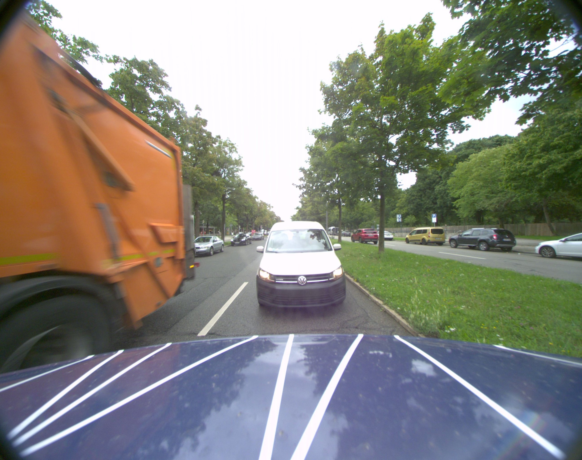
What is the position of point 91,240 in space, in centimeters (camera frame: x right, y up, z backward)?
(-193, -8, -197)

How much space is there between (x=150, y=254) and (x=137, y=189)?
93 centimetres

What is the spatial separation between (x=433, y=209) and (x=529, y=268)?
52.6m

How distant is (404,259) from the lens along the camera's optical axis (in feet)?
29.3

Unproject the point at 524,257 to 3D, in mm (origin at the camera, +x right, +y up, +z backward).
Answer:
(13876, -1478, -12181)

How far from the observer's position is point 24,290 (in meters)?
1.54

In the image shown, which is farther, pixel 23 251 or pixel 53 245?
pixel 53 245

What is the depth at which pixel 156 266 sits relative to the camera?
3.12 metres

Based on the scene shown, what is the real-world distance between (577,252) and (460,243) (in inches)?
276

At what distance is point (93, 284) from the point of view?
1.98 meters

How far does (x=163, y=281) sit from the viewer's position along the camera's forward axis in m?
3.28

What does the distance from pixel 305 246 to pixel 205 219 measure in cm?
5394

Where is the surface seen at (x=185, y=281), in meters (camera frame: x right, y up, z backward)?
(-2.00, -0.92, -3.85)

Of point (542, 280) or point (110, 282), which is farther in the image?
point (542, 280)

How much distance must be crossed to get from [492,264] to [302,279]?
34.8 ft

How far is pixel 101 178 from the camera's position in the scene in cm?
215

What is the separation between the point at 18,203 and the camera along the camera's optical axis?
4.95 ft

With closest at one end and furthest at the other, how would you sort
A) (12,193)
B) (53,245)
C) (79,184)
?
(12,193) < (53,245) < (79,184)

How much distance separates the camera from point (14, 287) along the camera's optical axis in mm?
1463

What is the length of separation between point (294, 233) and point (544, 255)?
1493 cm

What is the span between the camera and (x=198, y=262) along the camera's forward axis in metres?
11.8

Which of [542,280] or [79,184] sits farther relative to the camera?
[542,280]

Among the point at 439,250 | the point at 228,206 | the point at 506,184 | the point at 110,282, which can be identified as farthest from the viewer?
the point at 228,206
